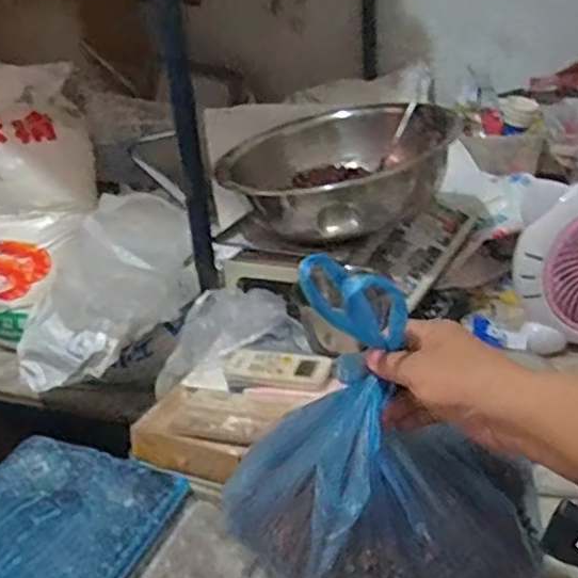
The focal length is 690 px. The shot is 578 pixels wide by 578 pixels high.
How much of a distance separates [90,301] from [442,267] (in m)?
0.579

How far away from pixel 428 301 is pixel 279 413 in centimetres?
31.7

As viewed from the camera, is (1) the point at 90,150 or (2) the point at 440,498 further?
(1) the point at 90,150

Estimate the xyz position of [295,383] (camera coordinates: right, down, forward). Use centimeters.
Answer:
(0.9, 11.8, 85.6)

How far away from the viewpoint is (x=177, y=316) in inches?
46.15

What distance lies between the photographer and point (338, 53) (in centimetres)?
172.1

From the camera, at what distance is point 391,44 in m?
1.654

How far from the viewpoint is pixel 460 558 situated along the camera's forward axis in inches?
18.21

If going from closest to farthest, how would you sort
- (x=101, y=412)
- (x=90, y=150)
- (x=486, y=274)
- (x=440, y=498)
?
(x=440, y=498) → (x=486, y=274) → (x=101, y=412) → (x=90, y=150)

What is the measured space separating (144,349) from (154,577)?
647 millimetres

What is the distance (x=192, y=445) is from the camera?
0.806 metres

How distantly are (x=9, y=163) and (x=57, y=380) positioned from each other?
1.637 feet

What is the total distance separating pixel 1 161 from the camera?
57.05 inches

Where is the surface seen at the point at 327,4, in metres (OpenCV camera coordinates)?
(0.094, -0.678, 1.662)

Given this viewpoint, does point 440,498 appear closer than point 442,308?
Yes

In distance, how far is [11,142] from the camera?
1467 mm

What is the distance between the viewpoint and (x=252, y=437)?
0.804m

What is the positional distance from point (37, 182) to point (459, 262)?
0.917 m

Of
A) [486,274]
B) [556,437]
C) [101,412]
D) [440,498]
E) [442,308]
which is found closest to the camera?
[556,437]

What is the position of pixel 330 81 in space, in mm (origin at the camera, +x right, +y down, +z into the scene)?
(105, -526, 1759)

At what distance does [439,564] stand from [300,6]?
1.503 metres

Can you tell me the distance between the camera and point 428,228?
112.9cm

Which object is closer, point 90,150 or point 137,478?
point 137,478
